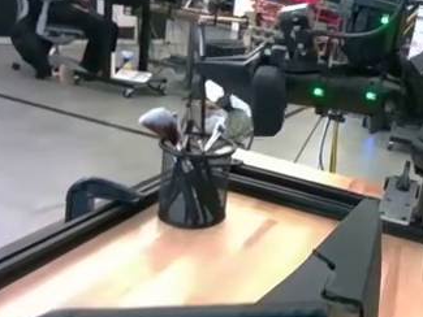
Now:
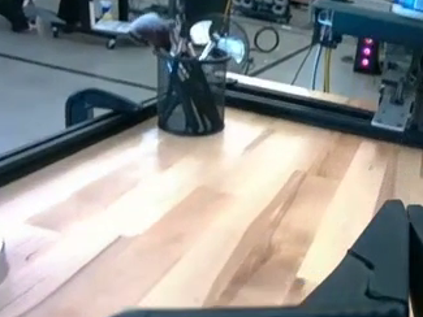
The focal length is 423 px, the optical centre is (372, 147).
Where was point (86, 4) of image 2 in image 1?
[108, 55]
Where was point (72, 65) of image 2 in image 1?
[88, 113]
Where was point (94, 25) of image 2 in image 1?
[114, 74]
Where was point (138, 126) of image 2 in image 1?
[138, 216]
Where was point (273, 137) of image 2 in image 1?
[274, 229]
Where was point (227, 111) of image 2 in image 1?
[229, 196]
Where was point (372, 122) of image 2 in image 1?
[377, 213]
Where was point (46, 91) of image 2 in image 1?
[60, 141]
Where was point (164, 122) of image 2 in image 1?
[165, 213]
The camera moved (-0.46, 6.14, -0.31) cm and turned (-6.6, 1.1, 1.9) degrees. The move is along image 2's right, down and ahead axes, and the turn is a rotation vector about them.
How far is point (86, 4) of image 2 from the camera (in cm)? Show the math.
Match in image 1: (108, 55)
Lens distortion: small
With the camera's turn undone = (108, 55) rotated by (6.6, -1.1, -1.9) degrees = (84, 10)
Disparity in y = 10 - 4 = 6 px, too small to triangulate
Estimated depth ≈ 363.0 cm
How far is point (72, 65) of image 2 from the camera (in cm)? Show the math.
Match in image 1: (88, 113)
Lens distortion: small
With the camera's turn undone = (88, 113) rotated by (6.6, -1.1, -1.9) degrees = (70, 72)
Disparity in y = 72 - 65 = 7 px, too small to triangulate
Estimated depth ≈ 316.6 cm
